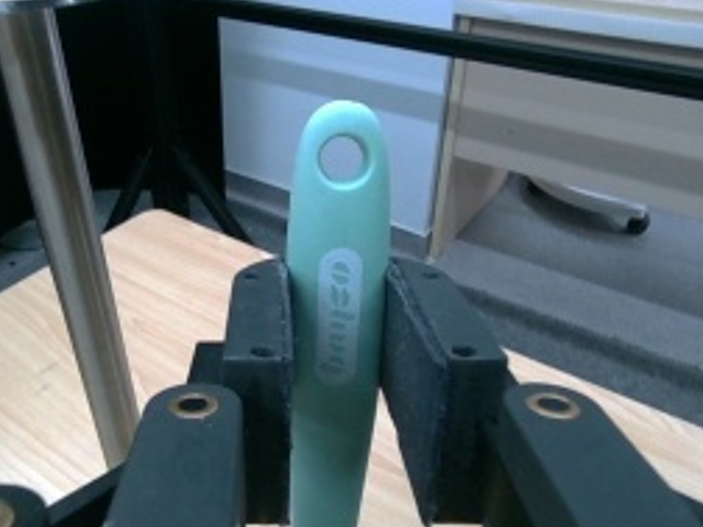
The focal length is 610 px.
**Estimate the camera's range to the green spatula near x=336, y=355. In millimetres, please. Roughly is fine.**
108

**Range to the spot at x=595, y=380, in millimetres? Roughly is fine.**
1453

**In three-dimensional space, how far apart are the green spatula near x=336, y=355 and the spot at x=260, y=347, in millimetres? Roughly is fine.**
33

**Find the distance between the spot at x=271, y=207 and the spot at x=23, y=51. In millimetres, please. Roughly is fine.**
1884

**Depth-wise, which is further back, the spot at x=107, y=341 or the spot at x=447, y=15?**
spot at x=447, y=15

